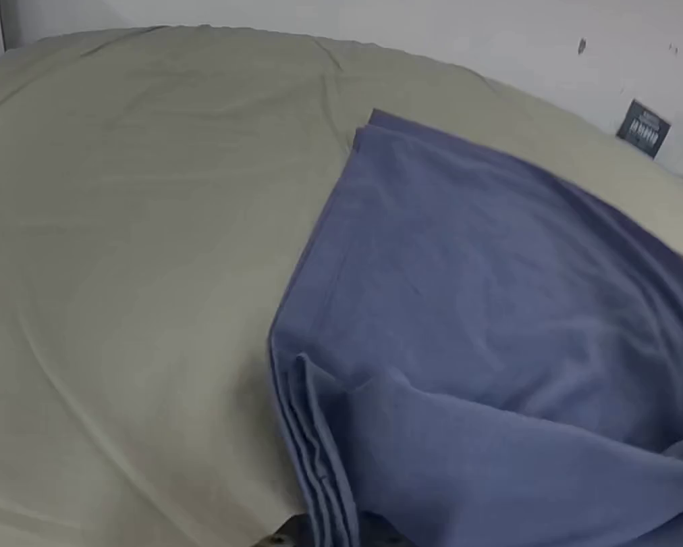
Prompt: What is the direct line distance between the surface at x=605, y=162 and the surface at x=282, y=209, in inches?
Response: 23.2

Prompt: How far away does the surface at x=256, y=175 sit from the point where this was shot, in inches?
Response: 10.3

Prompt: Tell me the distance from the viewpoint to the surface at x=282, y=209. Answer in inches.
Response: 9.4

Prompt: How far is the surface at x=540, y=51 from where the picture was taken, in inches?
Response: 32.7

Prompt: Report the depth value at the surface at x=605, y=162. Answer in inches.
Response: 21.5

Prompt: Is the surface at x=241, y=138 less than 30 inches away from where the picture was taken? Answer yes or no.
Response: yes

